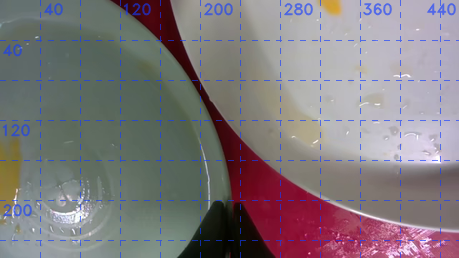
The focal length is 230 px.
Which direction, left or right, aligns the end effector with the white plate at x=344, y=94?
Right.

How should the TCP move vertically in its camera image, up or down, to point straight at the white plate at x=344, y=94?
Up.

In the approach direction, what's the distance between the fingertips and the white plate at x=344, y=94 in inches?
Around 0.7 inches.

